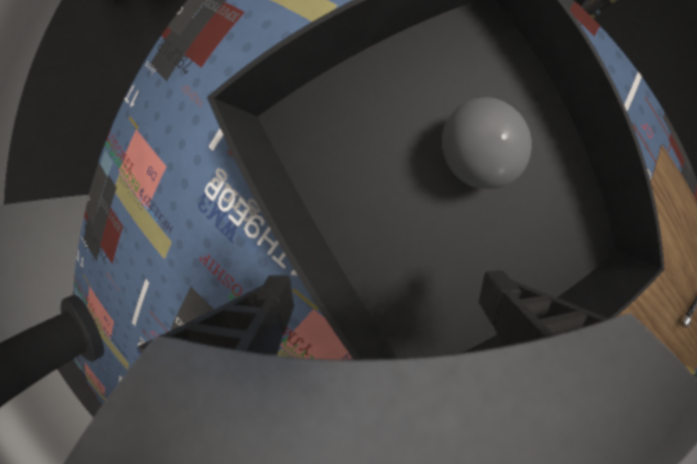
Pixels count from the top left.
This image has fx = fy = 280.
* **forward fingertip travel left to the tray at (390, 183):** 0.055 m
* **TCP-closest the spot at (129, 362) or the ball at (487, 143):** the ball at (487, 143)
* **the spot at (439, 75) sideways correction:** right 0.032 m
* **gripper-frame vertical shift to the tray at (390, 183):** up 0.031 m
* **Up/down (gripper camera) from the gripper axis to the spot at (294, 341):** down
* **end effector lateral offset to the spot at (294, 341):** left 0.055 m
